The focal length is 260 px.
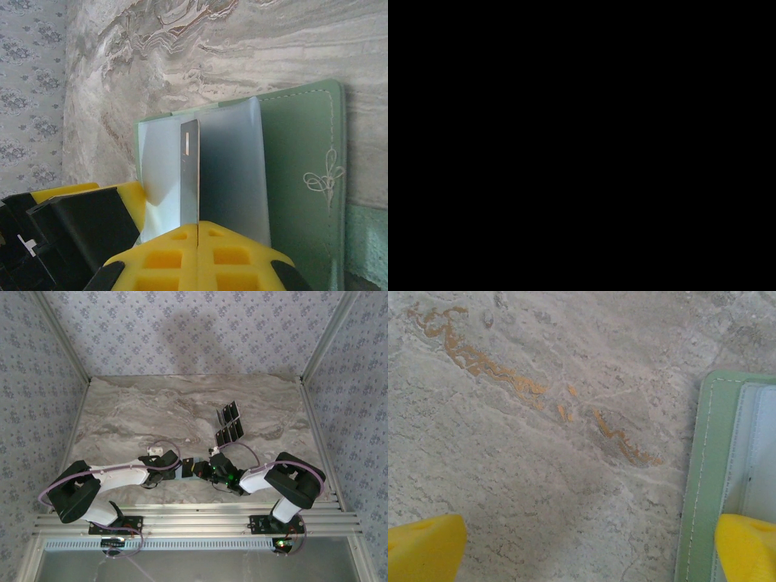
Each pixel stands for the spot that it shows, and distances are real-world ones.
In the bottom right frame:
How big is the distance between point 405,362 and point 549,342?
0.213 feet

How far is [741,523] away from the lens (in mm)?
80

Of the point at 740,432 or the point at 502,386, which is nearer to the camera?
the point at 740,432

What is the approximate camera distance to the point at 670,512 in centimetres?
9.9

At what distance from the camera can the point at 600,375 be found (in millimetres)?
102

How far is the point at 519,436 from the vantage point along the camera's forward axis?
0.11 metres

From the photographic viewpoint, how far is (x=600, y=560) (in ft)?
0.33

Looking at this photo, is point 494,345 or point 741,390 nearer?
point 741,390

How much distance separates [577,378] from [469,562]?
88mm

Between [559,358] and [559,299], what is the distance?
24mm

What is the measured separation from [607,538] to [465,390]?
0.08m

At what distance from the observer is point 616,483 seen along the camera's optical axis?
10.1cm

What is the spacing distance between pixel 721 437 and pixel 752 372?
0.03 meters

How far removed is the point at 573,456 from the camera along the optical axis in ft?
0.34

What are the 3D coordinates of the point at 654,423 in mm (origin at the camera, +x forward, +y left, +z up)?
(100, -28, 5)

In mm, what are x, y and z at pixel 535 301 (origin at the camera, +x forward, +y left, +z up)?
(106, 20, 56)

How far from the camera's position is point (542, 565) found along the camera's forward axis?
104 millimetres

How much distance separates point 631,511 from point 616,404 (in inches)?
1.67

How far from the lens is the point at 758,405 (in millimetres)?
85

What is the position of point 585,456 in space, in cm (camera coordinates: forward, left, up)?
(10.3, -0.1, -0.8)

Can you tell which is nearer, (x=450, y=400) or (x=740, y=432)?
(x=740, y=432)
